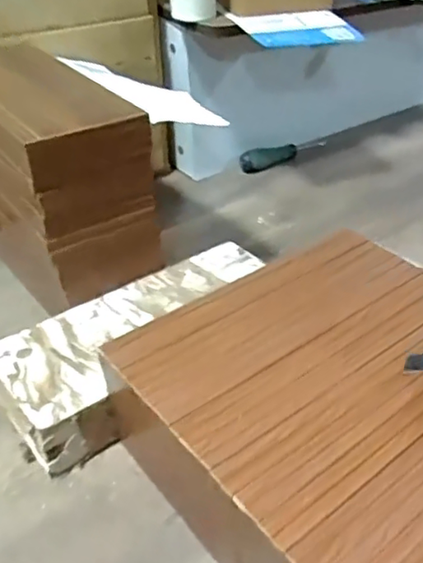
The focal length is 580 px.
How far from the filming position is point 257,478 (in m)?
0.37

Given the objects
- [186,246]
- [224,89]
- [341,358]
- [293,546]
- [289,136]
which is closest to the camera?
[293,546]

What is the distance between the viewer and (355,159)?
99.1 cm

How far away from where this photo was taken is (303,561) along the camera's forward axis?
1.064ft

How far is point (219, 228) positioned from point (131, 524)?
0.47m

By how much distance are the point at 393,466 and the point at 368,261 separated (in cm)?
23.8

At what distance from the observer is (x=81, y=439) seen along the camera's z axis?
0.53 m

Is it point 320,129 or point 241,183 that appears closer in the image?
point 241,183

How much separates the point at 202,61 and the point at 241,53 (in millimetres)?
60

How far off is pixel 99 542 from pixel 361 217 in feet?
1.83

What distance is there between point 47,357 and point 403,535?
35.4cm

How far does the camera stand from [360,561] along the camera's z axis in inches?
12.75

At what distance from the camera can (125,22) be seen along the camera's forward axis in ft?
2.64

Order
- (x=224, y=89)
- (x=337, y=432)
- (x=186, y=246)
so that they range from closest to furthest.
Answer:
1. (x=337, y=432)
2. (x=186, y=246)
3. (x=224, y=89)

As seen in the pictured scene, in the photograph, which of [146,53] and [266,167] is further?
[266,167]

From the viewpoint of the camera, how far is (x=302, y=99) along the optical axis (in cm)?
104.3

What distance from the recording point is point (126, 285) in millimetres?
640

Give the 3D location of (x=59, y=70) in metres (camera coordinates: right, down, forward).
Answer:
(-0.160, -0.227, 0.660)

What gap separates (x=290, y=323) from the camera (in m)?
0.49

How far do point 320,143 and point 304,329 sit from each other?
24.91 inches

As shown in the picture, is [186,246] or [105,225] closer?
[105,225]

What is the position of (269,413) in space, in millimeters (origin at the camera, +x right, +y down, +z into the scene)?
(43, 95, 416)

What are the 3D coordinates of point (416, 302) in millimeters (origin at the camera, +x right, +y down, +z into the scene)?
(186, 19, 509)
